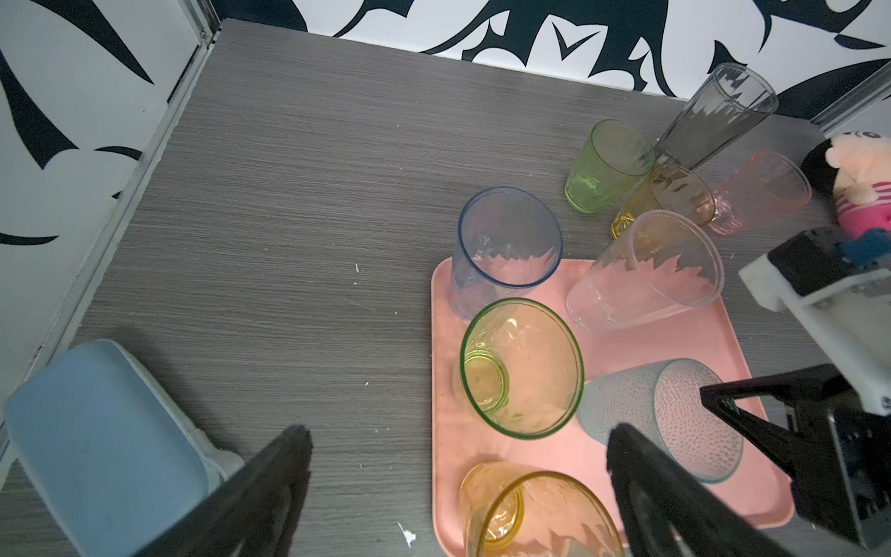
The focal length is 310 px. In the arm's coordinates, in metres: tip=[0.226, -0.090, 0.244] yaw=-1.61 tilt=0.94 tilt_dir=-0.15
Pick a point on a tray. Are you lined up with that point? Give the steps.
Tray: pixel (694, 335)
Going straight down, the gripper lands at: (415, 438)
Error right in the picture ≈ 0.343 m
Error up in the picture ≈ 0.107 m
Picture right, in the arm's axes = (cos(yaw), sin(yaw)) = (cos(-1.61), sin(-1.61)) = (-0.039, -0.999)
Picture up, in the arm's axes = (-sin(yaw), cos(yaw)) = (0.999, -0.039)
Move = error right · picture right + error up · picture up = 0.343 · (-0.039, -0.999) + 0.107 · (0.999, -0.039) = (0.094, -0.347) m
Goal = tip + move = (0.226, -0.090) + (0.094, -0.347) = (0.320, -0.437) m
Distance to move = √(0.094² + (-0.347)²) = 0.360 m
Lined up (within 0.02 m)? 0.360 ≥ 0.02, so no
